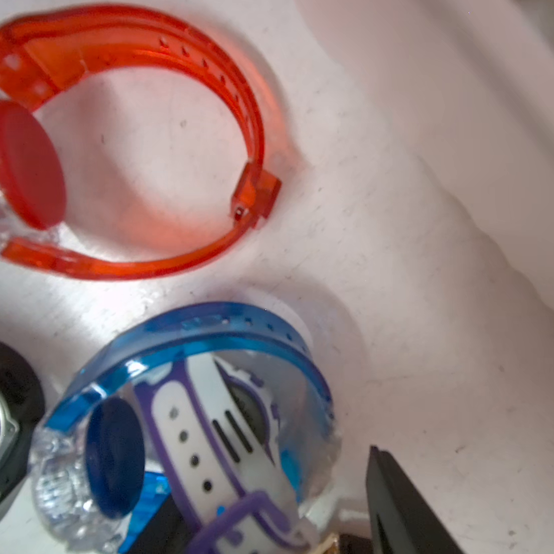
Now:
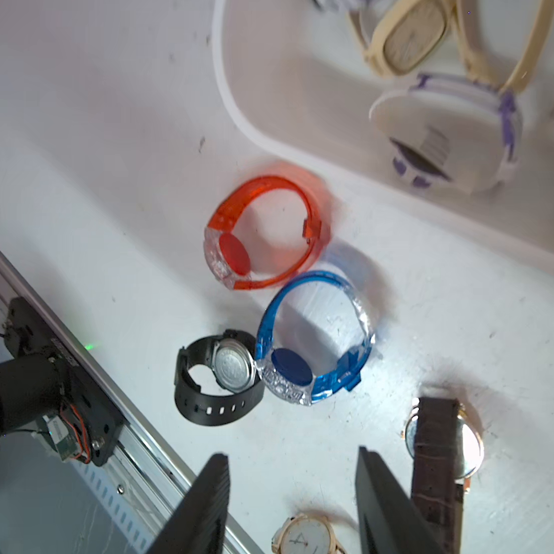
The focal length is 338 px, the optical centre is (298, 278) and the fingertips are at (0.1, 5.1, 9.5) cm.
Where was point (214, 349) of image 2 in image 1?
out of view
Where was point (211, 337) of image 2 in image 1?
out of view
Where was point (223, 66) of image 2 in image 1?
out of view
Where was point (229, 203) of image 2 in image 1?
[46, 30]
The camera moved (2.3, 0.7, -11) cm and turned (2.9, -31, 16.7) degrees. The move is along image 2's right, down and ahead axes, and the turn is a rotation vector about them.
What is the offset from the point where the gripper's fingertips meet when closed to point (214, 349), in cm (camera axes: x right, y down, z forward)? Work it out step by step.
Same point in image 1: out of view, so can't triangulate
Depth by eye ≈ 25.1 cm
Right of the camera ≈ -6.2 cm
Down from the camera ≈ 4.9 cm
From the fingertips = (right, down, depth) − fingertips = (-6.2, 4.9, 25.1) − (0.1, 5.1, 9.5) = (-6.3, -0.2, 15.6) cm
Between the fingers? no
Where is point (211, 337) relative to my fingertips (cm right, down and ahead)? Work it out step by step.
Same point in image 1: out of view, so can't triangulate
Depth by eye ≈ 25.2 cm
Right of the camera ≈ -6.5 cm
Down from the camera ≈ 4.1 cm
From the fingertips = (right, down, depth) − fingertips = (-6.5, 4.1, 25.2) − (0.1, 5.1, 9.5) = (-6.6, -1.0, 15.7) cm
Between the fingers? no
